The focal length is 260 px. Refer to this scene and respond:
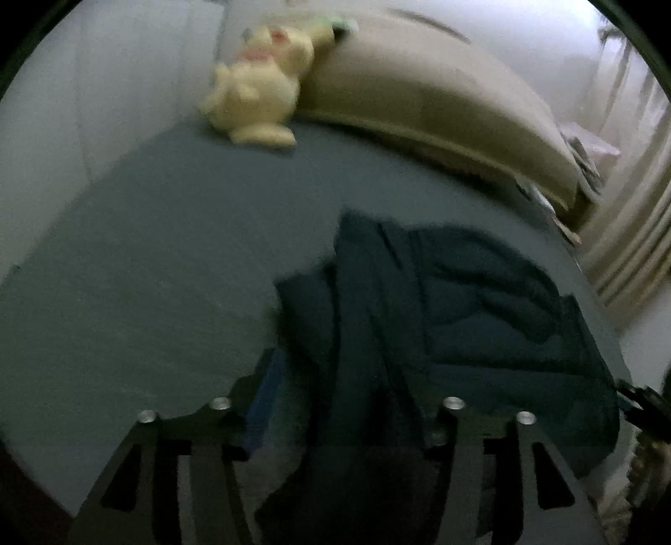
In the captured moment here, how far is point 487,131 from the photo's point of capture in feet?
1.578

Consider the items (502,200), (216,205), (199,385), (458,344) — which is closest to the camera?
(199,385)

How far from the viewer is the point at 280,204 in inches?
11.35

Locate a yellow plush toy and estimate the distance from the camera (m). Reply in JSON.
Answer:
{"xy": [260, 84], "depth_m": 0.318}

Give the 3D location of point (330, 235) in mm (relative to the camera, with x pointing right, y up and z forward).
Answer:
(-8, 53, 275)

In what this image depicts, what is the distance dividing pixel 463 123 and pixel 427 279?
51.9 cm

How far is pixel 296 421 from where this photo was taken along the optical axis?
14.6cm

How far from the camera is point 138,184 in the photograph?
0.244 metres

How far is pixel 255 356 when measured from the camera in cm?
17.1

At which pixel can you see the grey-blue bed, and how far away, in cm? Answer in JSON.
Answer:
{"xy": [147, 273], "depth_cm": 18.1}

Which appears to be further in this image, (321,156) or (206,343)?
(321,156)

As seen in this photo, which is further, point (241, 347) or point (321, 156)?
point (321, 156)

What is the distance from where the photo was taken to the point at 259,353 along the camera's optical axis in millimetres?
173

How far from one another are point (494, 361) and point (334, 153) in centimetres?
42.6

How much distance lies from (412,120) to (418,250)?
1.453 feet

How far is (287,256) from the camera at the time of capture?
23.9cm

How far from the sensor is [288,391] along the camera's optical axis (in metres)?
0.159

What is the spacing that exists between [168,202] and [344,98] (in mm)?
455

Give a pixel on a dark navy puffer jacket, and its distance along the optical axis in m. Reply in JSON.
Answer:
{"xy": [482, 319], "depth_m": 0.209}

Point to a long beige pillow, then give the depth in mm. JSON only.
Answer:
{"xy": [420, 97], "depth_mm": 455}

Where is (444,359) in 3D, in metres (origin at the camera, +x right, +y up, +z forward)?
(0.083, -0.058, 0.180)
